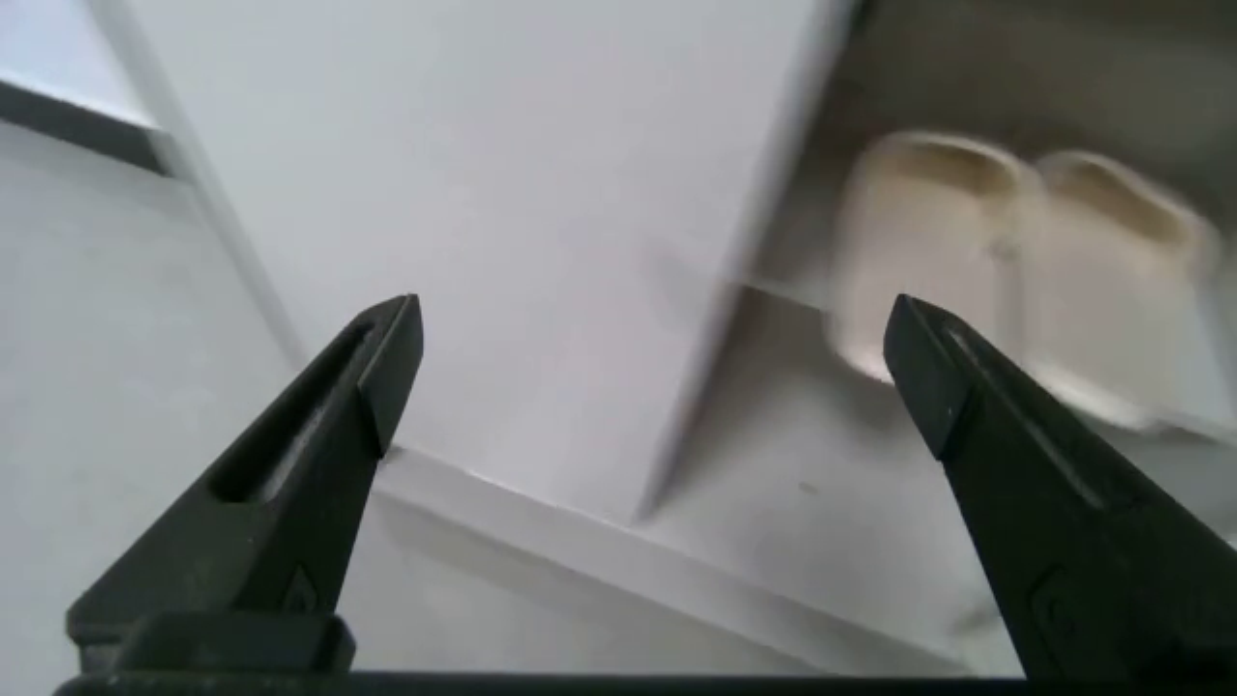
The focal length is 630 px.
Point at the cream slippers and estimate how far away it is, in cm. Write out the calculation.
Location: (1025, 271)
Edges: (837, 236), (1207, 310)
Span in pixels = √((1207 − 837)² + (310 − 236)²) = 377 px
Physical span ≈ 21.0 cm
Distance from the camera = focal length × physical span ÷ span in pixels = 630 × 21.0 ÷ 377 = 35.1 cm
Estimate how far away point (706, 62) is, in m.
0.19
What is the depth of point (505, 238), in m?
0.28
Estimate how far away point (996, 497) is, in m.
0.09
